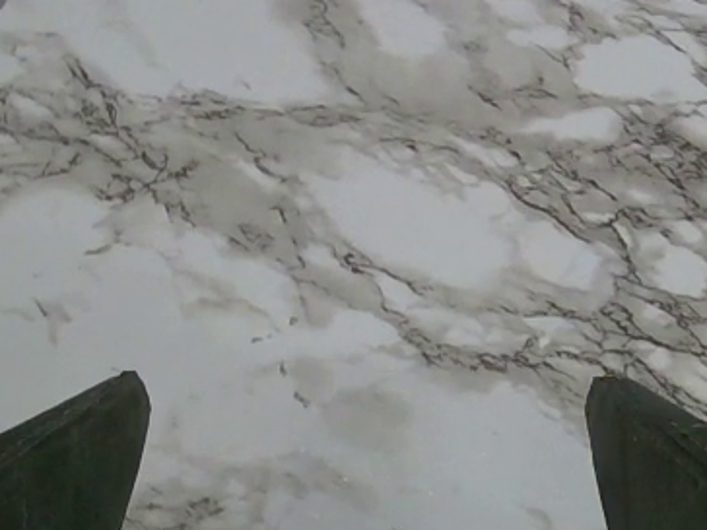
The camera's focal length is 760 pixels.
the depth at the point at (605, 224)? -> 28.5 cm
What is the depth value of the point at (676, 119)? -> 31.2 cm
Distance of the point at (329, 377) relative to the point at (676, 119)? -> 18.4 cm
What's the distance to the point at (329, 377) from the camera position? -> 25.1 cm
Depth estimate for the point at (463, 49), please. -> 32.9 cm
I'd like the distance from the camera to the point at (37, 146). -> 29.8 cm
